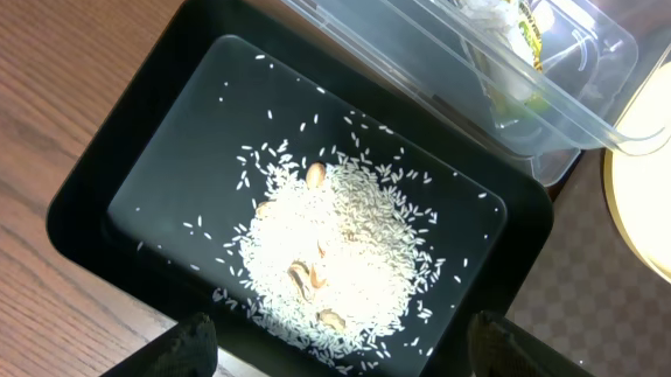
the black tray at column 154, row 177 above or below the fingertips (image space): Above
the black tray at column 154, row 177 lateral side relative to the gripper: Left
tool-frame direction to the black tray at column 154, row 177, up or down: Down
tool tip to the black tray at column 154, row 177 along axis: 16.9 centimeters
